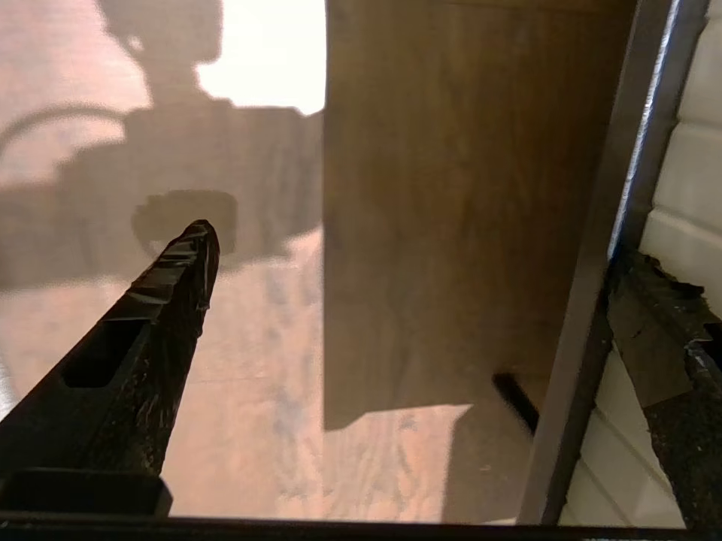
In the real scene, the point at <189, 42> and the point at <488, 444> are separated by 47.0 cm, point to point.
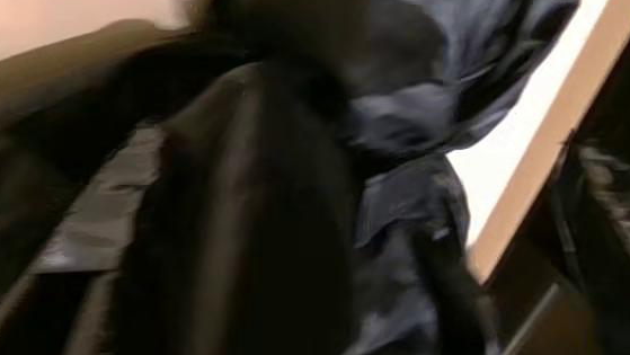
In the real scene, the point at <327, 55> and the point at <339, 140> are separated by 1.3 cm, point to point.
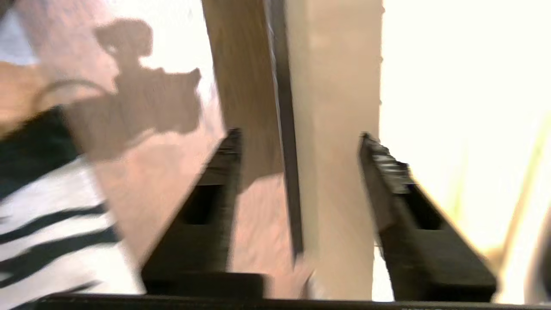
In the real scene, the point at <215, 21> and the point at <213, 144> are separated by 21.8 cm, point to point.
